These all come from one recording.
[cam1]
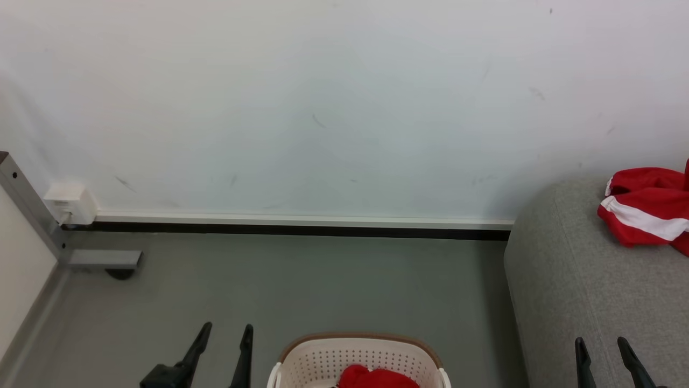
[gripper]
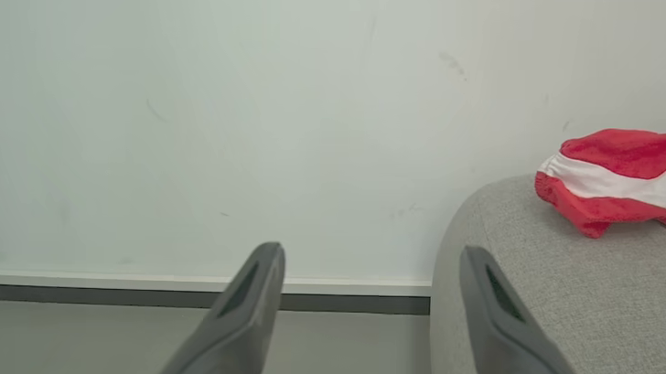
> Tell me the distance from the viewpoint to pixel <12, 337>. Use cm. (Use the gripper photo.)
approximately 83.3 centimeters
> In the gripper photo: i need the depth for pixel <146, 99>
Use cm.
approximately 68.9 centimeters
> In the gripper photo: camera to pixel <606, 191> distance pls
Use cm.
approximately 34.8 centimeters
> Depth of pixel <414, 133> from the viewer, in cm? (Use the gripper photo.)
approximately 64.8 centimeters
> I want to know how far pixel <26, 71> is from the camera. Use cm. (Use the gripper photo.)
approximately 69.9 centimeters
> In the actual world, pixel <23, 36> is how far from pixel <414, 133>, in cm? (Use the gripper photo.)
approximately 56.1 centimeters
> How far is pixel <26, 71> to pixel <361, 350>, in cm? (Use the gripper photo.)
approximately 65.2 centimeters
